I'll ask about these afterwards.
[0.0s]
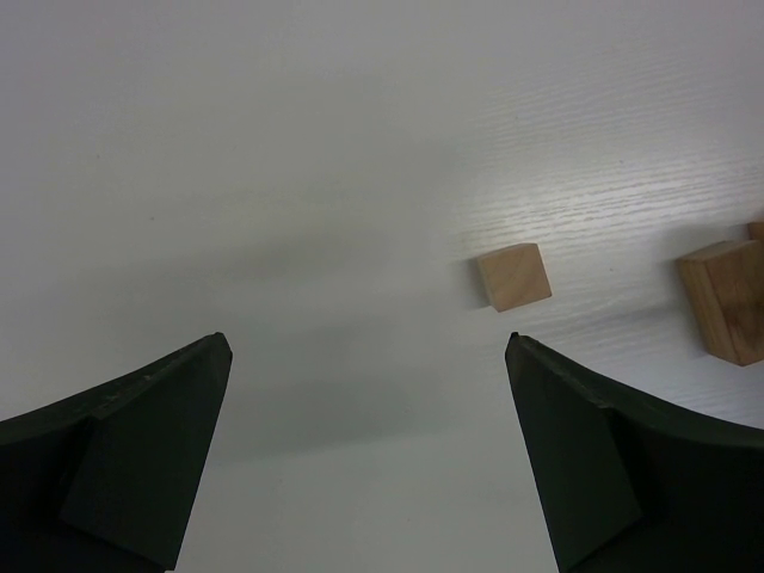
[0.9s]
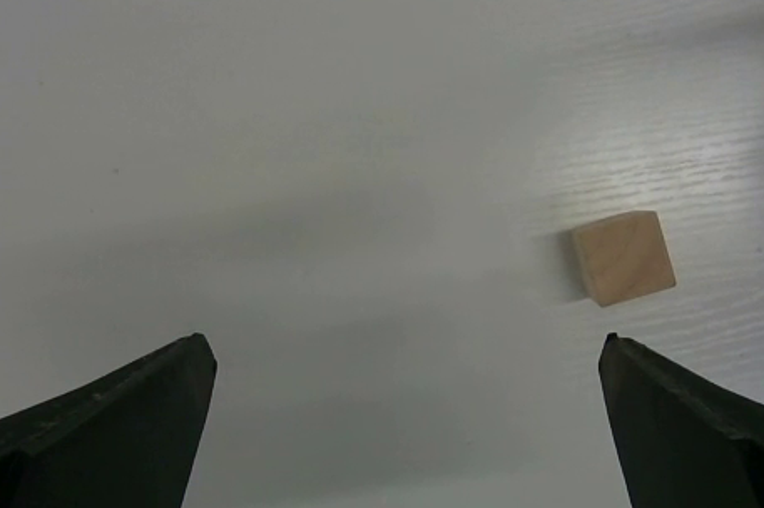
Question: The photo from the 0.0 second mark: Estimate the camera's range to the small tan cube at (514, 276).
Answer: Approx. 24.4 cm

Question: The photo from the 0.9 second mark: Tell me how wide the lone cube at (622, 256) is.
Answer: Approx. 3.2 cm

